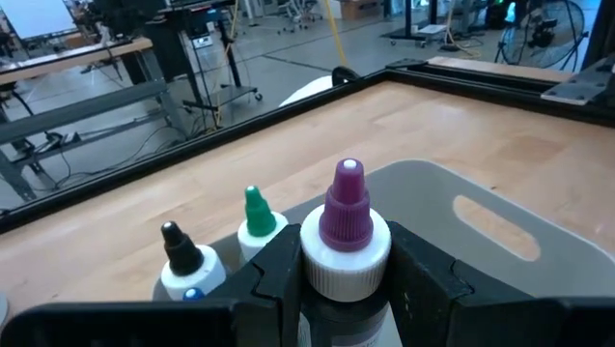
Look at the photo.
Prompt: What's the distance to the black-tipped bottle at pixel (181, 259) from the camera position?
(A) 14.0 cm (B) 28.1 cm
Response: (A) 14.0 cm

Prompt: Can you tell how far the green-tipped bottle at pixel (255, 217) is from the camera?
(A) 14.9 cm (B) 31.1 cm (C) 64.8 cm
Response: (A) 14.9 cm

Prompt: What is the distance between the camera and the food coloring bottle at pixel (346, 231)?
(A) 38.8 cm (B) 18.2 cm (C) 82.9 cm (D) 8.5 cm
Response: (D) 8.5 cm

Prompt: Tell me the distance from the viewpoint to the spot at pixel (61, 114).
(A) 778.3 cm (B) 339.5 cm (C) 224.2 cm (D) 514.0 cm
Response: (C) 224.2 cm

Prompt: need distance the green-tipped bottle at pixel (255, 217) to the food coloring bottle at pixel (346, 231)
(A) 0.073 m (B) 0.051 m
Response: (A) 0.073 m

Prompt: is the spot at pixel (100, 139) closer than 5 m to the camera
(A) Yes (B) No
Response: (A) Yes

